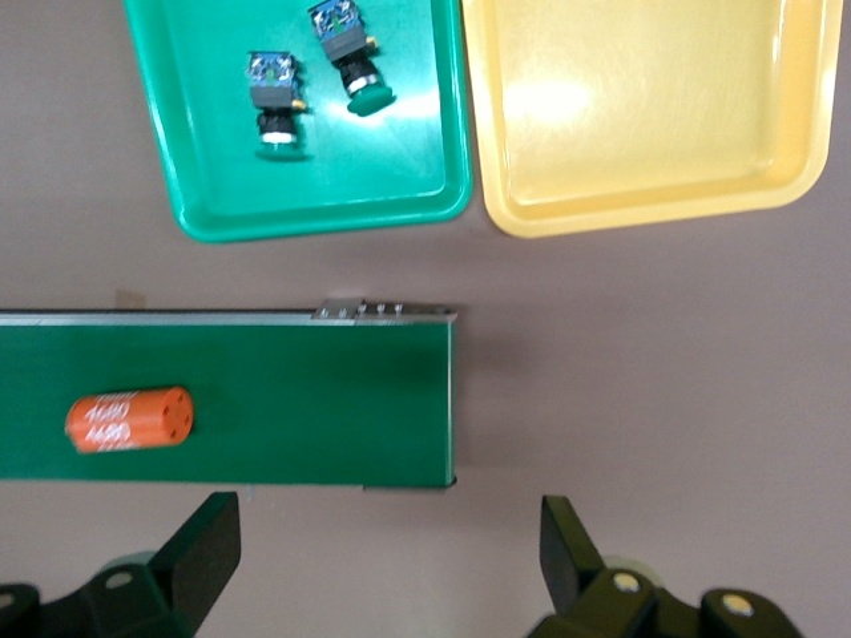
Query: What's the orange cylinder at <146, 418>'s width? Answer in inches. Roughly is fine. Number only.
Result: 2
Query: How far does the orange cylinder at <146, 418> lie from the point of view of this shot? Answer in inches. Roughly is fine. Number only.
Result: 16
